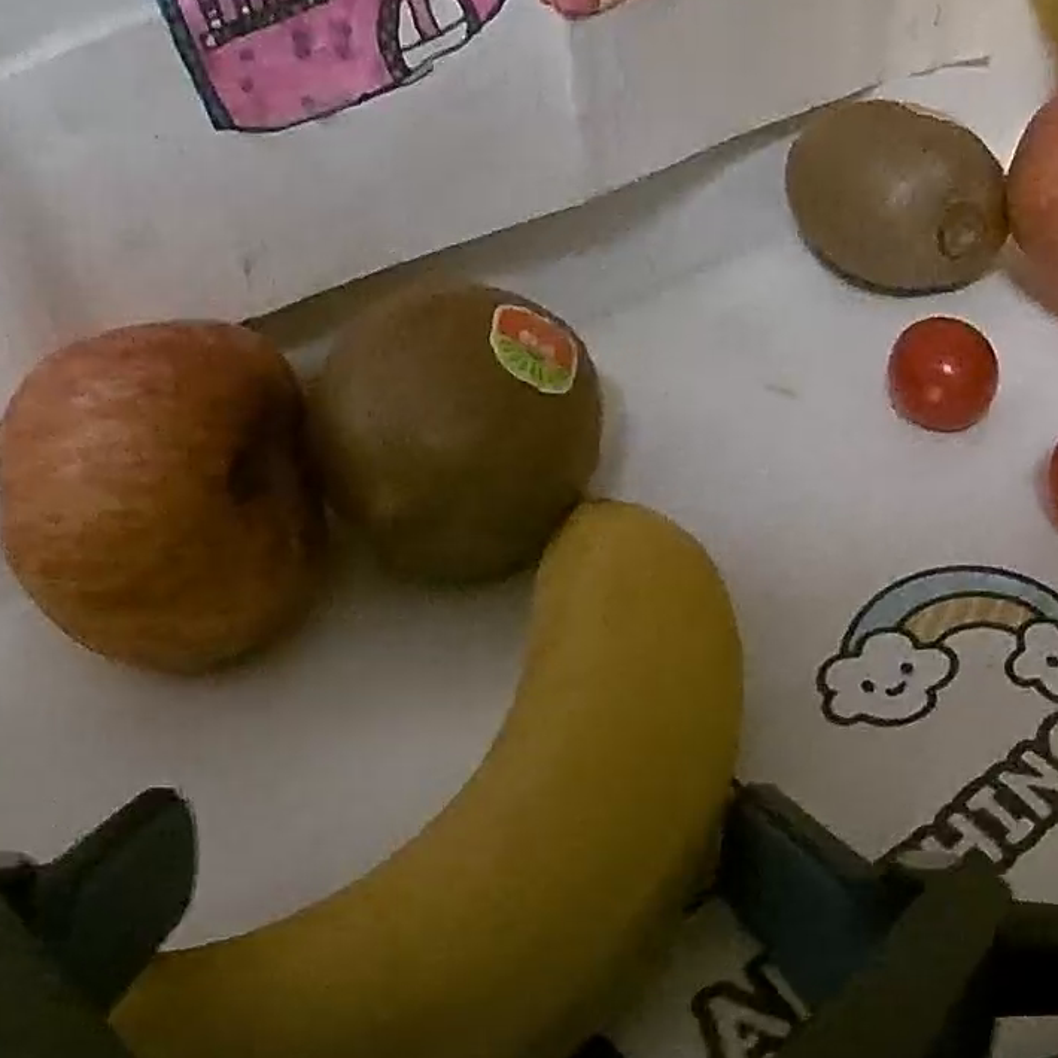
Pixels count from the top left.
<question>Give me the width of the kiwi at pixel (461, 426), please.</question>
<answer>Approximately 5.4 centimeters.</answer>
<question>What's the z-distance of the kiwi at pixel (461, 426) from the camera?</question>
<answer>Approximately 19.5 centimeters.</answer>
